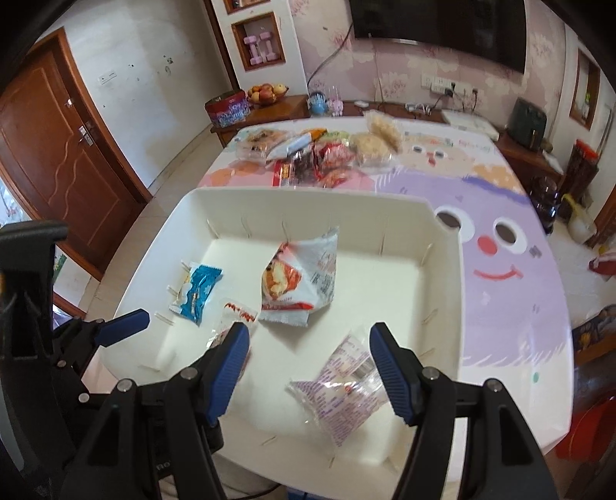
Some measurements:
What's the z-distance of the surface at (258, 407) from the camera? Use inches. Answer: 7.9
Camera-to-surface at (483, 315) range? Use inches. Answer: 8.2
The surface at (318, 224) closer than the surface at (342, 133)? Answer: yes
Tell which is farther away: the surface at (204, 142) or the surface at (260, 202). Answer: surface at (204, 142)
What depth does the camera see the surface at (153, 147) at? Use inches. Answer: 65.9
